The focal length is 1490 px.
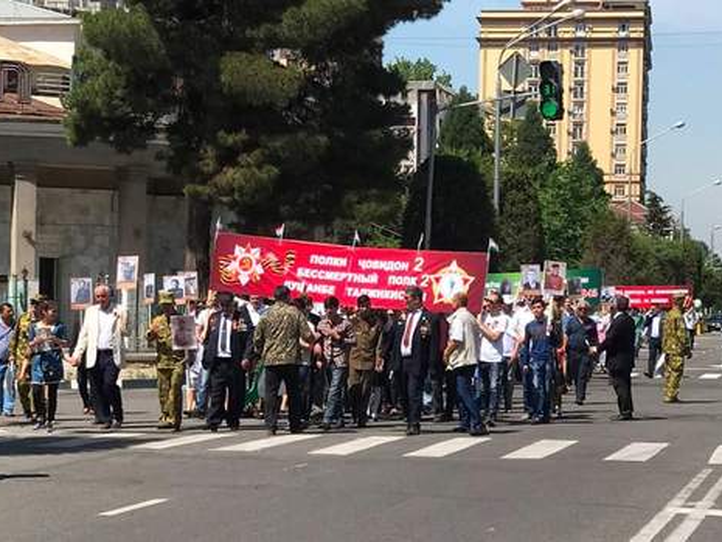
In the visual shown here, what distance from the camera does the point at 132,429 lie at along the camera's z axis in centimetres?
2021

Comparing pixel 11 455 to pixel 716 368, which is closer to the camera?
pixel 11 455

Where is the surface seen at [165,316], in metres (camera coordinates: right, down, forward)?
(-2.65, 0.61, 20.14)

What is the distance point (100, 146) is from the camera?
1671 inches

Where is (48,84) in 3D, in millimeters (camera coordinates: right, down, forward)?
(-9743, -5817, 46310)

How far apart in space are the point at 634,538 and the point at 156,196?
3907 cm

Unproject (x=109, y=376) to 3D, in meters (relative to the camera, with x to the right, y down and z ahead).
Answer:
(-3.39, 1.42, 20.01)

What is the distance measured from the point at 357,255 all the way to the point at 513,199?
45297 mm

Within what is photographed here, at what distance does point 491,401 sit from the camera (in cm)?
2097

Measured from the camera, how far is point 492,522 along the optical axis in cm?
1105

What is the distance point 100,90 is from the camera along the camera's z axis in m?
34.9

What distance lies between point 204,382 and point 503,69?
3010 cm

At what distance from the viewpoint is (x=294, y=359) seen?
1892 cm

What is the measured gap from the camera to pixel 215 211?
40068 mm

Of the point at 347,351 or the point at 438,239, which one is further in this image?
the point at 438,239

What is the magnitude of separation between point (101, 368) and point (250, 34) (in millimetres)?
16162

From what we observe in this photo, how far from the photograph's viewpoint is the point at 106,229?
47009mm

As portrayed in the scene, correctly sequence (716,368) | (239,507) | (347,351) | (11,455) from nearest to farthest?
1. (239,507)
2. (11,455)
3. (347,351)
4. (716,368)

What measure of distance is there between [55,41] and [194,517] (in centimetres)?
4446

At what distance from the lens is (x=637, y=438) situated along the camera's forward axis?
18774mm

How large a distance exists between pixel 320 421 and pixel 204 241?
1593 cm

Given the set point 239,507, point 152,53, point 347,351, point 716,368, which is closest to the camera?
point 239,507

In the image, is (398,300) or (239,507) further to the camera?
(398,300)
